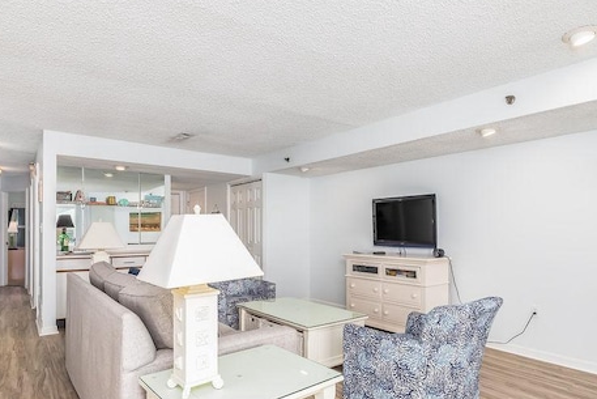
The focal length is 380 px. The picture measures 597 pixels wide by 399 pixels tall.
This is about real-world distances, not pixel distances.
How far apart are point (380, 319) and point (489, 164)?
2202mm

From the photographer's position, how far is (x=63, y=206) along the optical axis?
5695 mm

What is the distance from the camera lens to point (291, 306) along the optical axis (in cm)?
382

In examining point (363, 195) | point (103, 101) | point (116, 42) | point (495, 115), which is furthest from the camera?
point (363, 195)

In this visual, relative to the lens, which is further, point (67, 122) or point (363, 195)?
point (363, 195)

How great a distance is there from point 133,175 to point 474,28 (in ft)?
17.9

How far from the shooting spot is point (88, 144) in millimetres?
5092

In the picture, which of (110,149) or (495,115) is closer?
(495,115)

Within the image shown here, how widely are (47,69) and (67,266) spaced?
3188 millimetres

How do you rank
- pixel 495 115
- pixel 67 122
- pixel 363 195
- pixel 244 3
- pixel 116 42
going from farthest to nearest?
pixel 363 195 → pixel 67 122 → pixel 495 115 → pixel 116 42 → pixel 244 3

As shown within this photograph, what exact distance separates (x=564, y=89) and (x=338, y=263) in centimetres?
395

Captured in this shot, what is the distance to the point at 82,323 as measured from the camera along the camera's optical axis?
2.66 meters

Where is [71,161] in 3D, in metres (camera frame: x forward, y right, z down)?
(5.40, -2.94, -0.47)

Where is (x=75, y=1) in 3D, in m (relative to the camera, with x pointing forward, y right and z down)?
(2.13, -1.10, -0.98)

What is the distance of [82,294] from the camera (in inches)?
109

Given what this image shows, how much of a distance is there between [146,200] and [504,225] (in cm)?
519

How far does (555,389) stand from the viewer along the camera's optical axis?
2731 mm

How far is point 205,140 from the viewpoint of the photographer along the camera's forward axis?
525cm

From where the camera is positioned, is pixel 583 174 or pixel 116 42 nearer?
pixel 116 42

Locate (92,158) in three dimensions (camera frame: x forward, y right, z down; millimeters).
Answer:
(5169, -2566, -485)

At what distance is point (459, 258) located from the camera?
4.23 meters

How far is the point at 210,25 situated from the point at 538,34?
1921mm

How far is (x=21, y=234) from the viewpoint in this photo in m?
9.23
